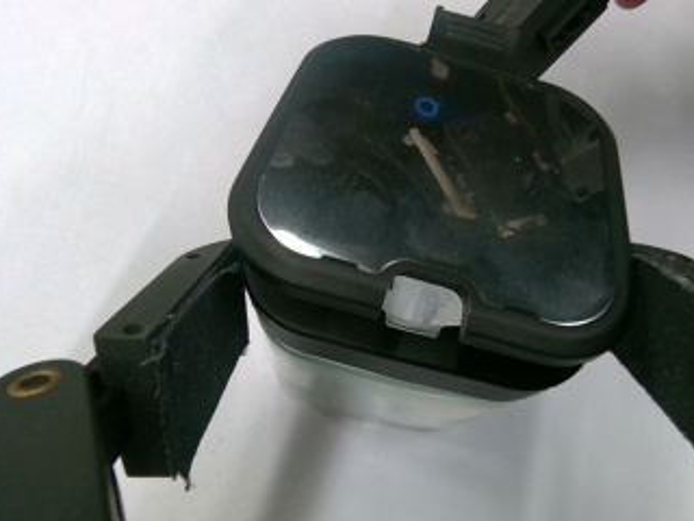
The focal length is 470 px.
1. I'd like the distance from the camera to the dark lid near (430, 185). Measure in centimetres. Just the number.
8.5
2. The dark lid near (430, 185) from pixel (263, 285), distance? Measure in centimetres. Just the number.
3.5
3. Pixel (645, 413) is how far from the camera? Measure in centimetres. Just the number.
16.5
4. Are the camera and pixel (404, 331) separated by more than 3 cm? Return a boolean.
true
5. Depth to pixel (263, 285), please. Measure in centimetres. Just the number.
8.2
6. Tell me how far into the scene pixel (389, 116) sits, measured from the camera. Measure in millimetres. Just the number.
92
